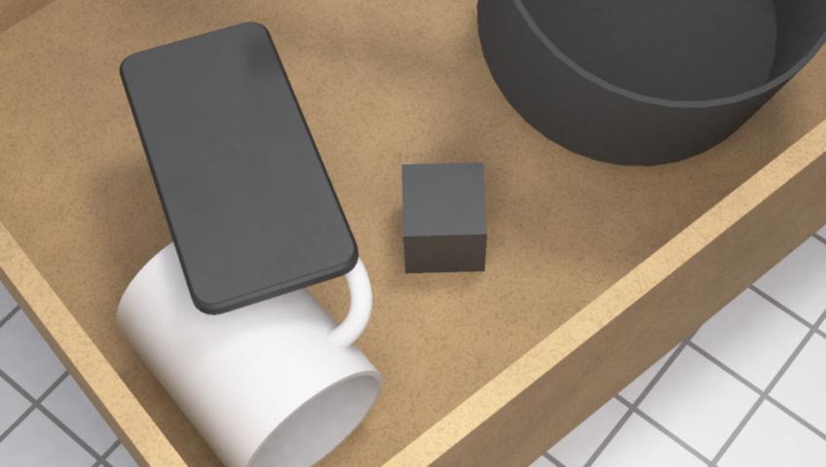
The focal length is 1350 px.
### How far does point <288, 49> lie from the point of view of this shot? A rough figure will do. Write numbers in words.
Thirty inches.

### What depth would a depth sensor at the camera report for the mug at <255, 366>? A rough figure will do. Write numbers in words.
Twenty-three inches.

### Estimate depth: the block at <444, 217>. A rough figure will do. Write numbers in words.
Twenty-seven inches.

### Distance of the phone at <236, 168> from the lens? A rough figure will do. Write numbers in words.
Twenty-five inches.

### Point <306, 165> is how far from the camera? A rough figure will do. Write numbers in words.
Twenty-five inches.

